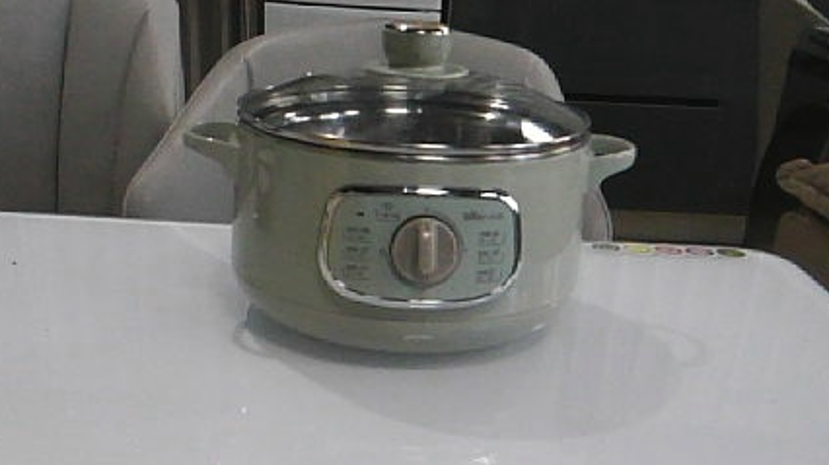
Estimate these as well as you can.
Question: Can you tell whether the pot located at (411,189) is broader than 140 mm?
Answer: yes

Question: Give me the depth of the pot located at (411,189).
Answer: About 55.2 cm.

